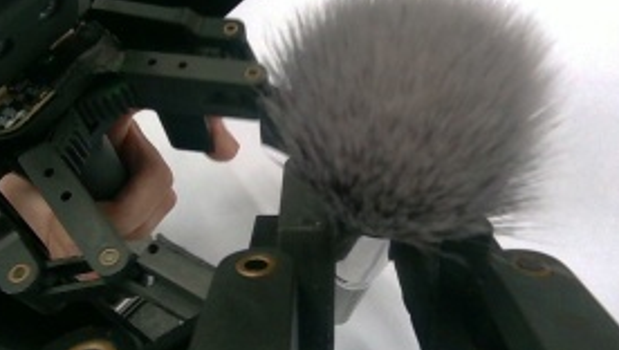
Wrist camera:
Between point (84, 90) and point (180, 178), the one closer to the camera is point (84, 90).
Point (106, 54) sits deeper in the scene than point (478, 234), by 9.1 centimetres.
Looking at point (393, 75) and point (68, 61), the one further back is point (68, 61).
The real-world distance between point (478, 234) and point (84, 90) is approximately 14.1 centimetres.
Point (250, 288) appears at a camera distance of 6.8 centimetres.
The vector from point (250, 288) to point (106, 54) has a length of 13.2 centimetres.
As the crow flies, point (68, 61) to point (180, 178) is 20.8 centimetres.
